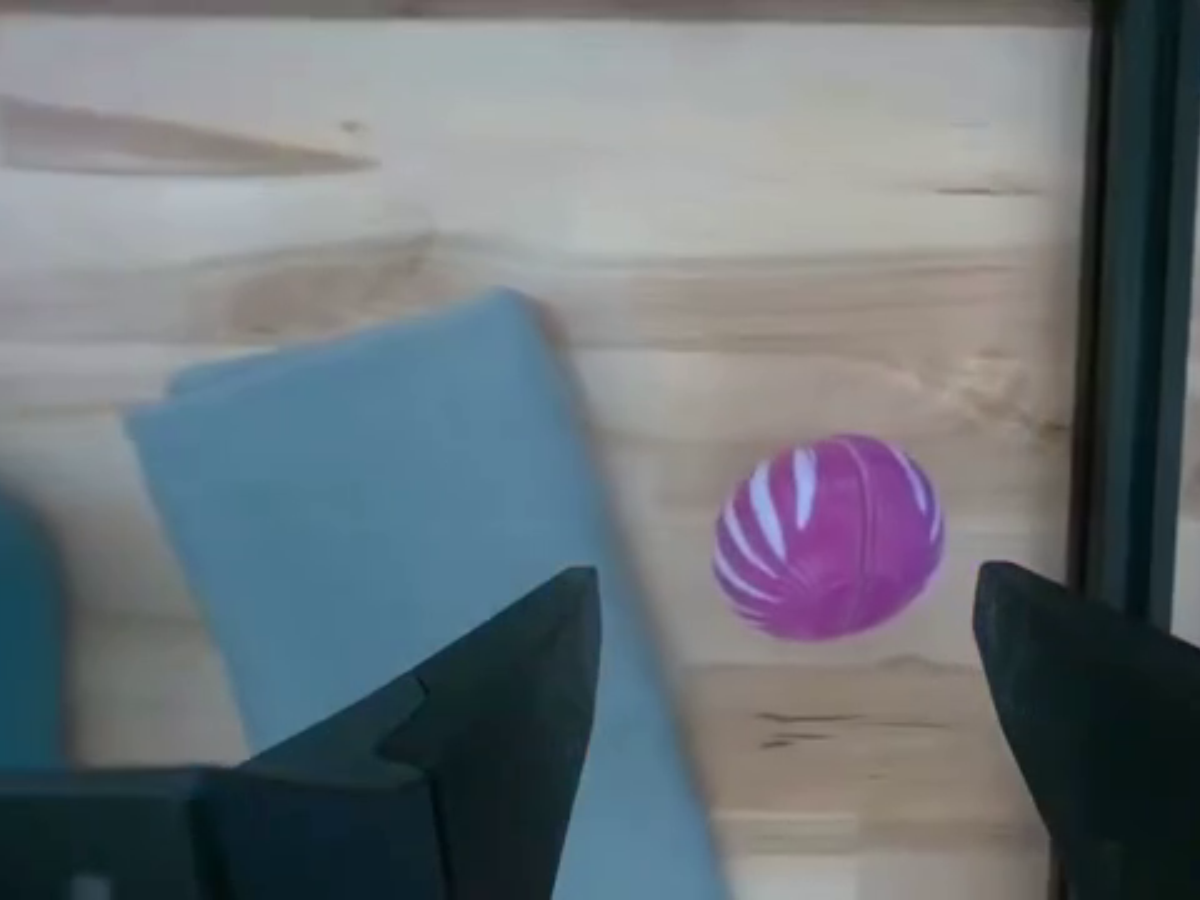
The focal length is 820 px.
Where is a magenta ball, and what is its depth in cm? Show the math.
Location: (828, 526)
Edges: (713, 568), (939, 511)
Span in the image = √((939 − 713)² + (568 − 511)²) = 233 px
Actual span ≈ 5.3 cm
Depth = focal length × actual span / span in the image = 820 × 5.3 / 233 = 18.7 cm
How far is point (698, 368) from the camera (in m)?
0.221
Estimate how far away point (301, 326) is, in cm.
22.3
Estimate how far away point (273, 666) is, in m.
0.203
